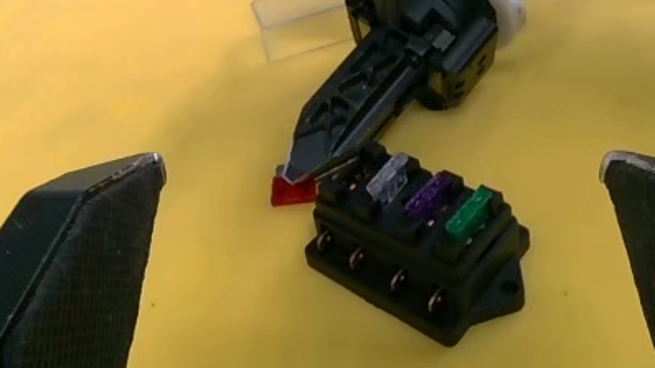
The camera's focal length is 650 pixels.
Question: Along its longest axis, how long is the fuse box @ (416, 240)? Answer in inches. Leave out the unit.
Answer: 2.8

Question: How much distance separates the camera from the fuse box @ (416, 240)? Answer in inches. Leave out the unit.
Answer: 7.6

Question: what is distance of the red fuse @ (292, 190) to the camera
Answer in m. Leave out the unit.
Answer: 0.249

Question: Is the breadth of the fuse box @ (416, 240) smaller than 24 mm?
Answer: Nope.

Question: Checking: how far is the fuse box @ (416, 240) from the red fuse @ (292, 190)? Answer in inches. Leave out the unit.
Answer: 2.7

